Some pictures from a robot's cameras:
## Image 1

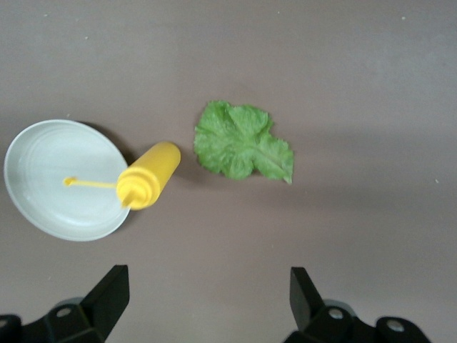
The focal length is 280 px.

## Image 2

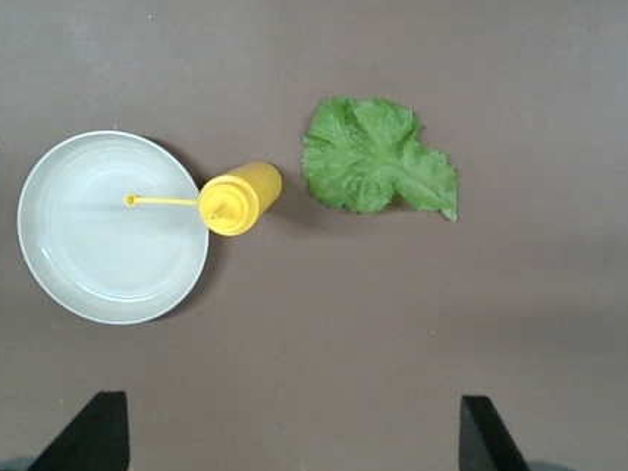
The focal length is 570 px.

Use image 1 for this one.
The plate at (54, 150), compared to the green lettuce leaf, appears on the left side in the image.
